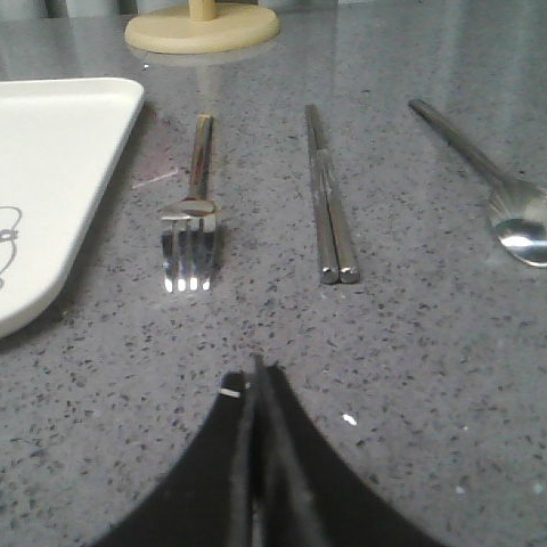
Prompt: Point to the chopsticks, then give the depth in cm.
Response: (329, 205), 26.5cm

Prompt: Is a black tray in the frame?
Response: no

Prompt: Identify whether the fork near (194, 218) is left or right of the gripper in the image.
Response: left

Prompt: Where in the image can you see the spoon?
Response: (517, 194)

